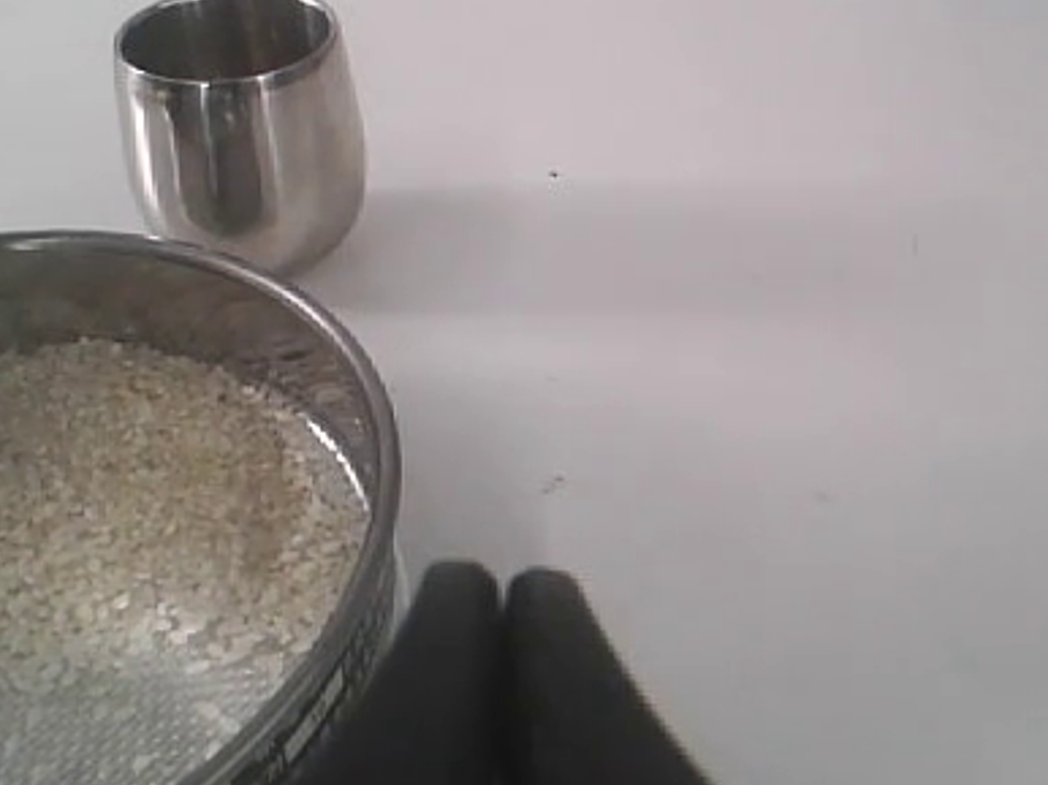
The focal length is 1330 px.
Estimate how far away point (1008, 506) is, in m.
0.346
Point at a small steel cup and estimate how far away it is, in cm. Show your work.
Position in the image: (237, 85)
Edges: (129, 149), (360, 114)
Apparent size = sqrt((360 - 129)^2 + (149 - 114)^2) = 234 px
Physical size ≈ 7.1 cm
Distance from the camera = focal length * physical size / apparent size = 1330 * 7.1 / 234 = 40.4 cm
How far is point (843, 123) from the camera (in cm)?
50.7
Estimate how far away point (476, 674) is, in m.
0.095
